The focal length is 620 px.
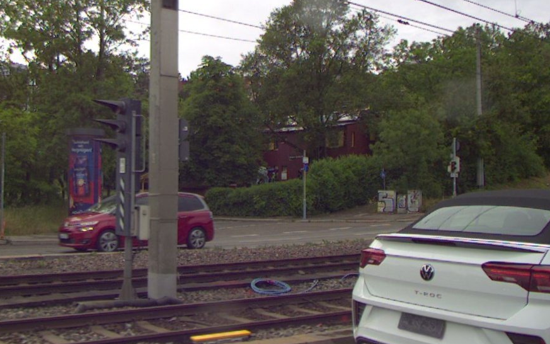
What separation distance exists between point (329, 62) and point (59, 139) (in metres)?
25.8

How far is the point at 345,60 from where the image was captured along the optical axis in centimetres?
4810

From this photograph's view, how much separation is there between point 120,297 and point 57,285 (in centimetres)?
134

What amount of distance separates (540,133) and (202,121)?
2806cm

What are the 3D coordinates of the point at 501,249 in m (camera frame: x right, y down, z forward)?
(1.24, 0.42, 3.73)

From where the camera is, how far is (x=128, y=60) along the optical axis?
3207cm

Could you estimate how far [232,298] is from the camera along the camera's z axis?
8.96m

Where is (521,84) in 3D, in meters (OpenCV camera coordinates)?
(20.21, -7.02, 56.06)

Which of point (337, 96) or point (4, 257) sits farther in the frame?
point (337, 96)

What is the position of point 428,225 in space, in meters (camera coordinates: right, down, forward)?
(0.85, 0.30, 3.72)

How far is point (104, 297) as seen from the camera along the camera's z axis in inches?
360

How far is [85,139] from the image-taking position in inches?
977

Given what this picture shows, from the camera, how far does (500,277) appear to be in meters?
3.59

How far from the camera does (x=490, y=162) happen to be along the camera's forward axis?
161ft

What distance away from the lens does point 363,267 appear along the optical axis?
367 centimetres

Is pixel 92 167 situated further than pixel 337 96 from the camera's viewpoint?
No

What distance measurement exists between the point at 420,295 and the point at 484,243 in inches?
21.0

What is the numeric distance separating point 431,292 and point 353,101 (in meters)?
44.1

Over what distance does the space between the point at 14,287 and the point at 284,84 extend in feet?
132

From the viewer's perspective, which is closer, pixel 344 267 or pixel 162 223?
pixel 344 267

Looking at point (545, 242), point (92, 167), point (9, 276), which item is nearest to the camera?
point (545, 242)

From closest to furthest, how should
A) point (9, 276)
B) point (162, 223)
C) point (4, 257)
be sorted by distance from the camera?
point (162, 223) → point (9, 276) → point (4, 257)

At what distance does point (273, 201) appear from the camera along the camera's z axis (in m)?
40.2
